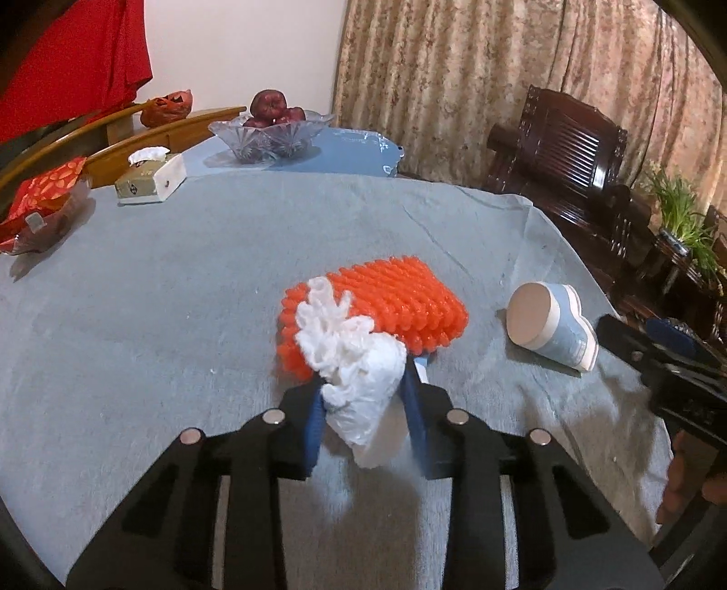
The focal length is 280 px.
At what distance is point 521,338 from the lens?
0.187m

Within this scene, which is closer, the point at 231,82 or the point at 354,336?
the point at 354,336

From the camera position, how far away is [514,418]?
151mm

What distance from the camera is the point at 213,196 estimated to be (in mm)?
342

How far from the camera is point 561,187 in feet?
4.197

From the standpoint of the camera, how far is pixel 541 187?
4.189 feet

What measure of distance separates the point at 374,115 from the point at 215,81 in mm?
1299

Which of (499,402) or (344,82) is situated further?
(344,82)

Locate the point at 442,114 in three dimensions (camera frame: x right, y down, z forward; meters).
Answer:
(0.569, -1.356, 1.687)

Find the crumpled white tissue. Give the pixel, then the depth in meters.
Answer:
[358, 363], 0.101 meters

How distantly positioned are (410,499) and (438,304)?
10.8 centimetres

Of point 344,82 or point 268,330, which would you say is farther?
point 344,82

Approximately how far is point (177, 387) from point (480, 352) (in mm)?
211

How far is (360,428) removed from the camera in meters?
0.105

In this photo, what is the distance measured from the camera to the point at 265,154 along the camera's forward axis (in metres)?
0.460

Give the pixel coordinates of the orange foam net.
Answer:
(386, 304)

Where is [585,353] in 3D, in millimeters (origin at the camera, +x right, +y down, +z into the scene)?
(173, 44, 167)

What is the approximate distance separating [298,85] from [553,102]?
1.788 metres

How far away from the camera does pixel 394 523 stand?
0.344 ft
